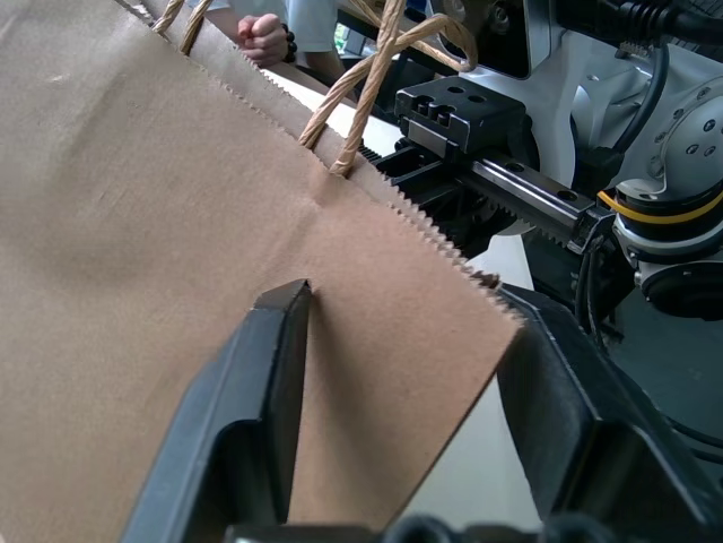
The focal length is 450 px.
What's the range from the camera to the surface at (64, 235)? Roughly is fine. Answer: Around 11 centimeters
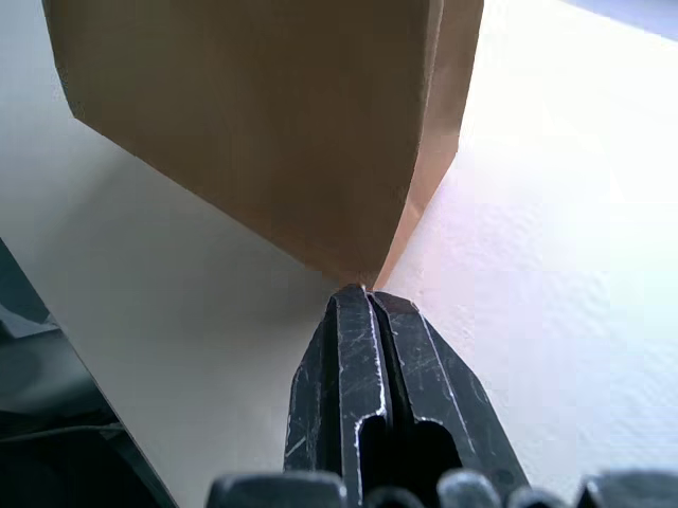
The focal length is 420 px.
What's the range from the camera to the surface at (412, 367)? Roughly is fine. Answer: Around 7 centimeters
